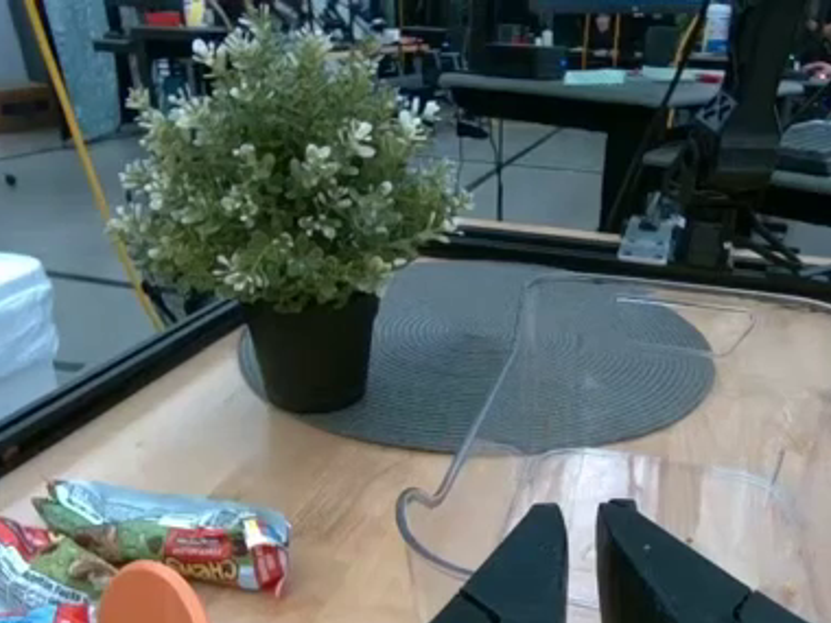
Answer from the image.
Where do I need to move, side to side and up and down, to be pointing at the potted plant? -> left: 0.123 m, up: 0.026 m
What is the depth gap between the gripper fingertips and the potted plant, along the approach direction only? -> 0.281 m
